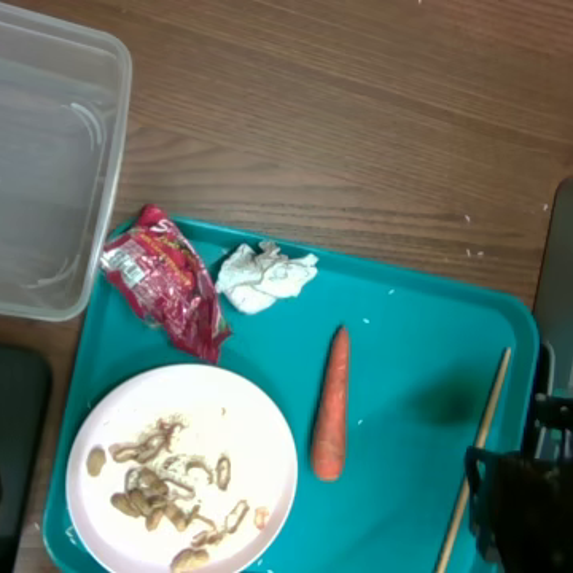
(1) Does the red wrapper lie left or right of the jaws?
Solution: left
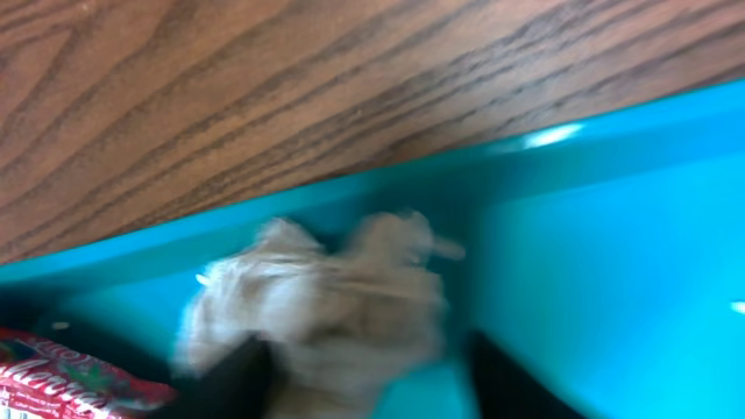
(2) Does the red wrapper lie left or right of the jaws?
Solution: left
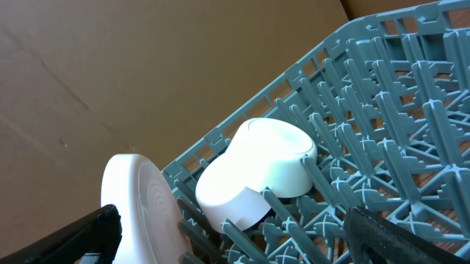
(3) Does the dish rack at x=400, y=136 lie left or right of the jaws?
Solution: right
